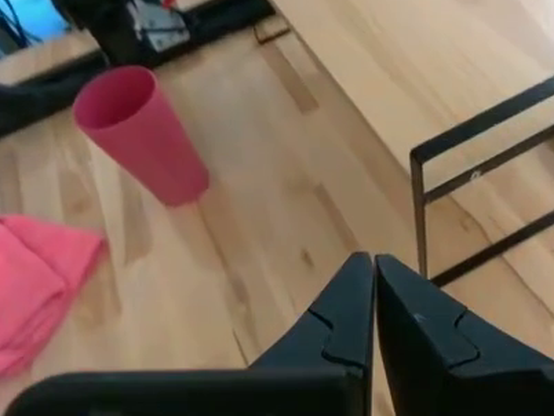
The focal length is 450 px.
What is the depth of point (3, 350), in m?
0.391
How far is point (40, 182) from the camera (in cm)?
52.2
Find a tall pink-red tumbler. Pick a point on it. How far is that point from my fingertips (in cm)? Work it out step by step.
Where the fingertips would meet: at (383, 273), depth: about 10.9 cm
Tall pink-red tumbler: at (163, 148), depth: about 40.3 cm
Ahead = object depth - fingertip depth = 40.3 - 10.9 = 29.4 cm
Right of the fingertips: about -16.9 cm
Down from the fingertips: about -6.2 cm
Straight-line distance = sqrt(ahead^2 + right^2 + down^2) = sqrt(29.4^2 + (-16.9)^2 + (-6.2)^2) = 34.5 cm
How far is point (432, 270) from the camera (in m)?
0.387
